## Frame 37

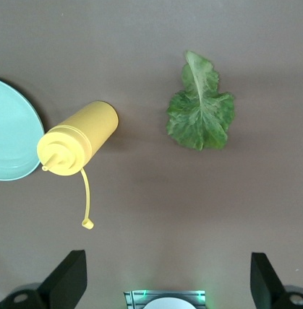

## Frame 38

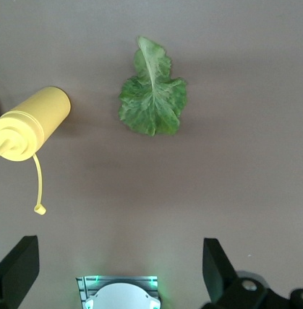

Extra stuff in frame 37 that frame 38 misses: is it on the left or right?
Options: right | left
left
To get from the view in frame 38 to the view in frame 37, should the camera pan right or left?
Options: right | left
left
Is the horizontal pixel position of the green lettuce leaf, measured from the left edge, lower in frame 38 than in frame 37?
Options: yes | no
yes
